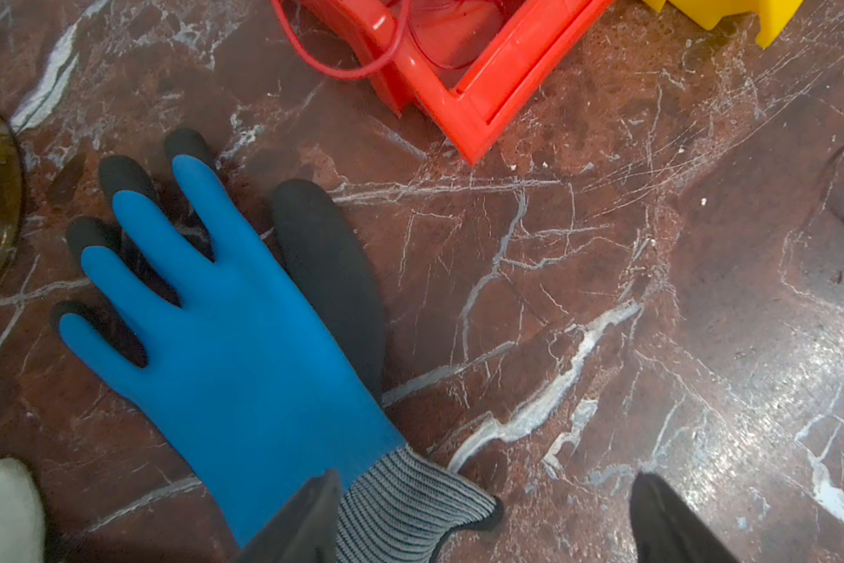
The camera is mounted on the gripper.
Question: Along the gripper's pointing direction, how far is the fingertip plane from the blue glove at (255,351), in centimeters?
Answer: ~7.8 centimeters

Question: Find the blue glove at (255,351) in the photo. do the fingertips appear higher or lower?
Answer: lower

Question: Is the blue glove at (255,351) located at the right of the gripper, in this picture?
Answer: nope

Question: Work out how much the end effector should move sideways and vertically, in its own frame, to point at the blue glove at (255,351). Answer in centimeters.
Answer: left: 9.2 centimeters, then down: 2.5 centimeters

